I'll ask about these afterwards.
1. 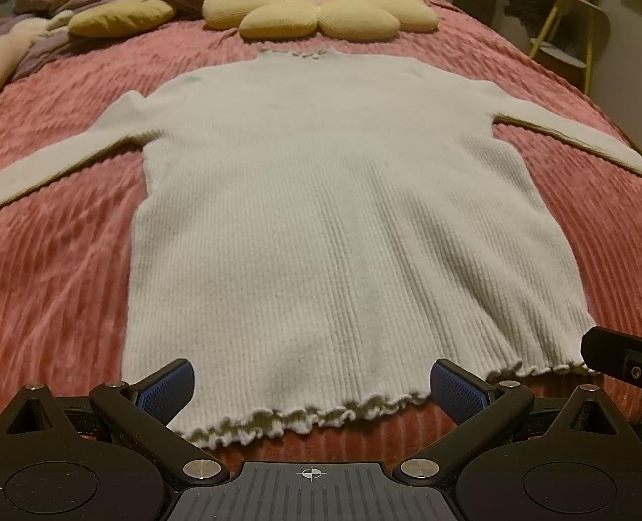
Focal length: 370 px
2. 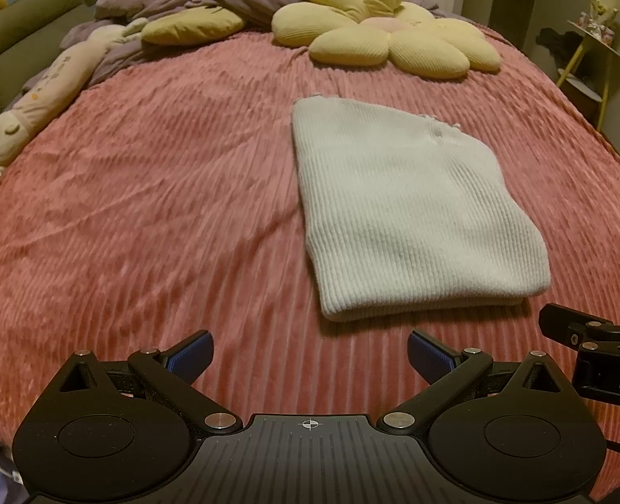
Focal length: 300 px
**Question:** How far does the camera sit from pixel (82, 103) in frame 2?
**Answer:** ~53.9 centimetres

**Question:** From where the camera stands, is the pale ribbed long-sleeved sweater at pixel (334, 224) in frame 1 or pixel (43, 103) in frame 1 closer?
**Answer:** the pale ribbed long-sleeved sweater at pixel (334, 224) in frame 1

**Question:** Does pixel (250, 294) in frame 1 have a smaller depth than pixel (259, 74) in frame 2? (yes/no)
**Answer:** yes

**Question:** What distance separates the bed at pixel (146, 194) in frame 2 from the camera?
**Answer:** ~33.2 centimetres

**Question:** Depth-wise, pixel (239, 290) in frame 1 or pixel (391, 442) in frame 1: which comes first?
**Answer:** pixel (391, 442) in frame 1

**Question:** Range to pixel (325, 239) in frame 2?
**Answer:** ~23.0 centimetres

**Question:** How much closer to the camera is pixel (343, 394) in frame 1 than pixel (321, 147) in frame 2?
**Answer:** 7.7 centimetres

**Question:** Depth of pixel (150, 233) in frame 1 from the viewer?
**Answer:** ~26.5 centimetres

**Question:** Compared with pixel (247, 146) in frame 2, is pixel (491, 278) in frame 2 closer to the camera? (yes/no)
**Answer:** yes

